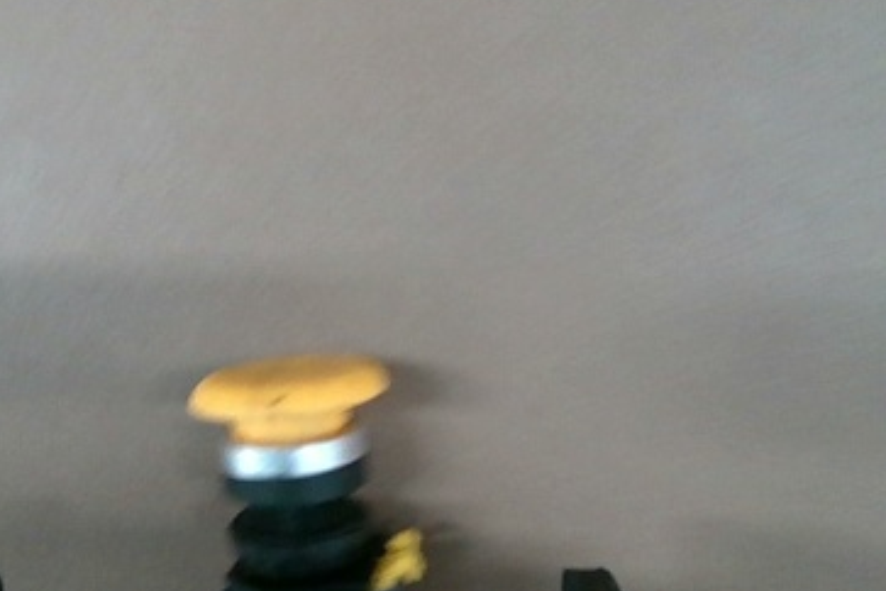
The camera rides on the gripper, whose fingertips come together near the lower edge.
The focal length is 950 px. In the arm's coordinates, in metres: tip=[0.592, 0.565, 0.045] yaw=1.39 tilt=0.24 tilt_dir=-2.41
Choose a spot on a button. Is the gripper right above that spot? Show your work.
Button: at (294, 567)
Where the gripper would land: (313, 546)
Error right in the image ≈ -0.004 m
Error up in the image ≈ -0.005 m
Image right, in the arm's axes = (cos(yaw), sin(yaw)) = (cos(1.39), sin(1.39)) = (0.180, 0.984)
Image up, in the arm's axes = (-sin(yaw), cos(yaw)) = (-0.984, 0.180)
Move = error right · image right + error up · image up = -0.004 · (0.180, 0.984) + (-0.005) · (-0.984, 0.180) = (0.004, -0.005) m
New position = tip + move = (0.592, 0.565) + (0.004, -0.005) = (0.596, 0.560) m
Length of the move = √(0.004² + (-0.005)²) = 0.006 m
Lined up (within 0.02 m)? 0.006 < 0.02, so yes
